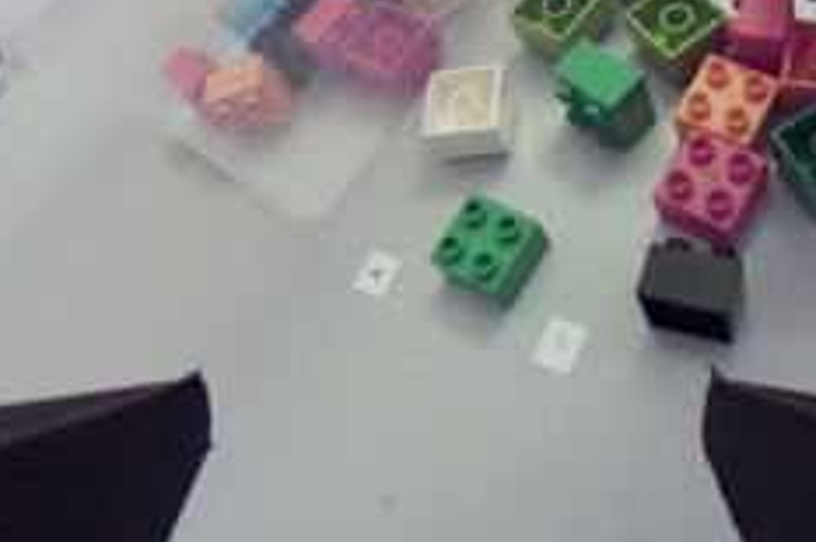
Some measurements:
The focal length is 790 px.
For a person standing opposite the camera and facing it, which side of the green brick at (492, 250) is the magenta brick at (709, 194) on from their point of view, right or left? Return JSON. Answer: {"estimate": "left"}
In the camera image, which one lacks the other on its right side: the magenta brick at (709, 194) or the green brick at (492, 250)? Return JSON. Answer: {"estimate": "the magenta brick"}
